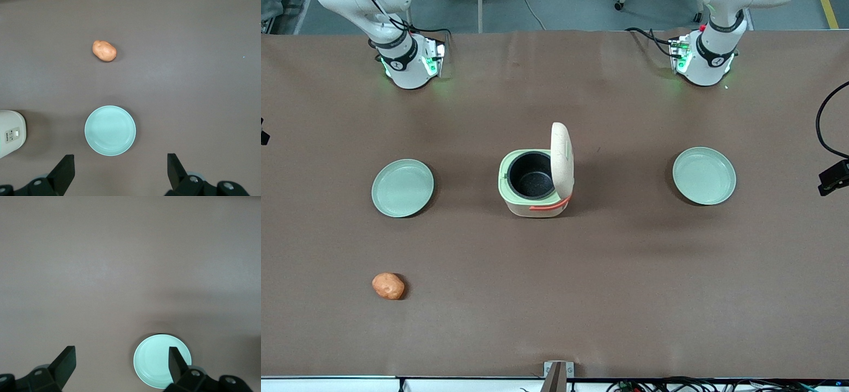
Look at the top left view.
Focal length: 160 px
From the image, the width of the plate at pixel 109,130 is estimated at 20.0 centimeters.
